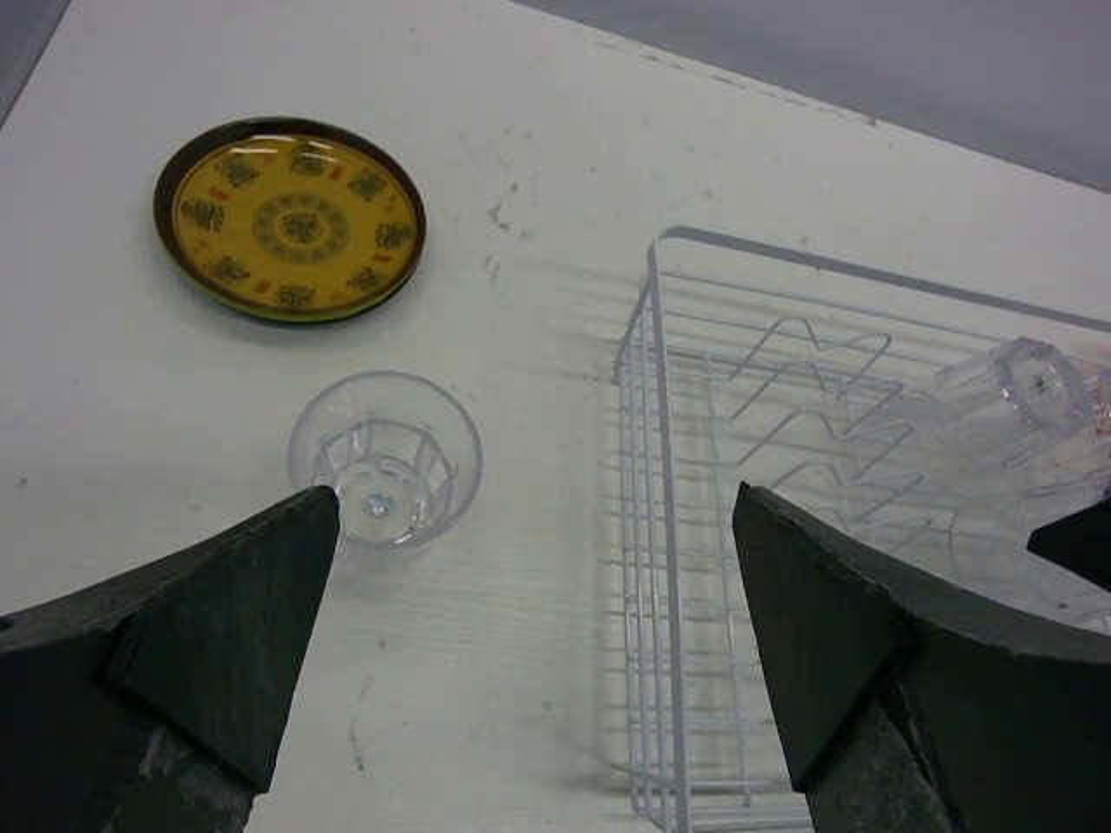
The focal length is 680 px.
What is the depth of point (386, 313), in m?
0.424
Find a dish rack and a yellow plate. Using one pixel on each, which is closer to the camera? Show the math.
Dish rack: at (757, 377), depth ~ 49.0 cm
Yellow plate: at (287, 216), depth ~ 41.5 cm
Compare the depths: 41.5 < 49.0
Closer to the camera: yellow plate
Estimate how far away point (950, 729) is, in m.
0.071
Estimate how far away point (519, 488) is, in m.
0.404
